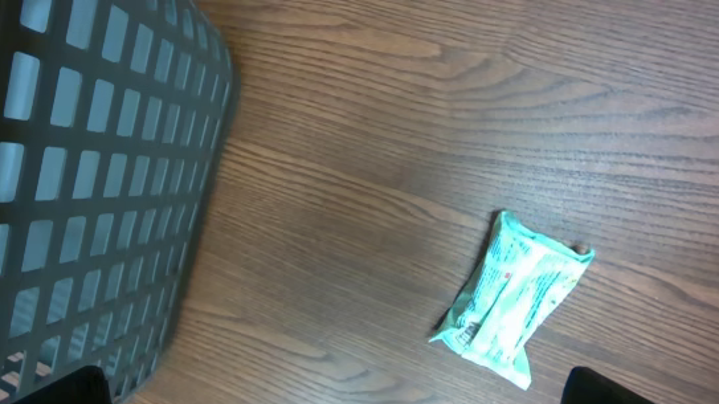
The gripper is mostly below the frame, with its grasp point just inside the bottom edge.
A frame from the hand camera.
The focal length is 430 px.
1. Is it a move to the right to line the TCP up with the grey plastic lattice basket located at [50, 233]? (yes/no)
no
2. What direction, left or right, puts the gripper in line with the green packet located at [525, 278]?
right
3. Along the approach vector, what's the offset from the TCP to the grey plastic lattice basket located at [50, 233]?
4.8 inches
